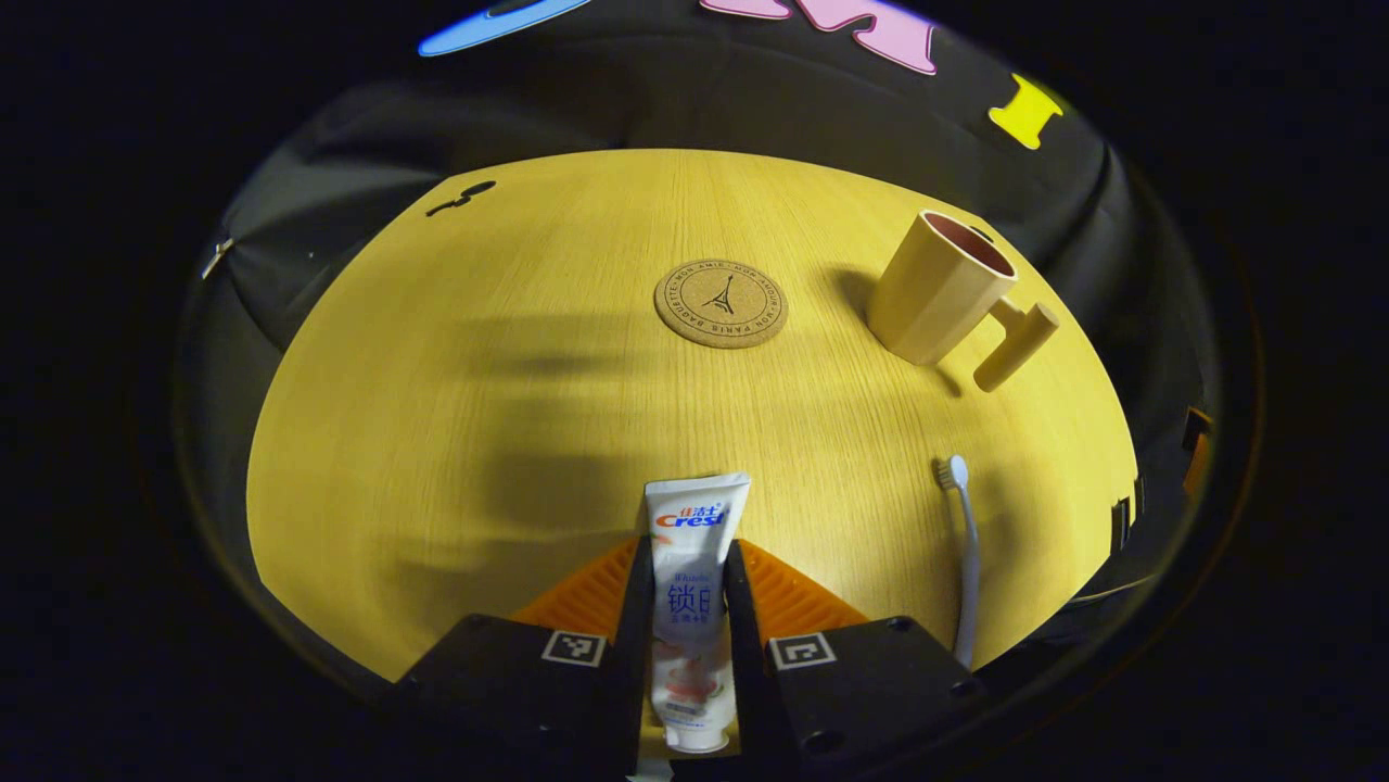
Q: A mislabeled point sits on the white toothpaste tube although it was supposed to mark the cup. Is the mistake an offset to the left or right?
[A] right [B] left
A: B
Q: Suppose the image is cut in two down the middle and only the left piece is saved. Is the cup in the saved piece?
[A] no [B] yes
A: A
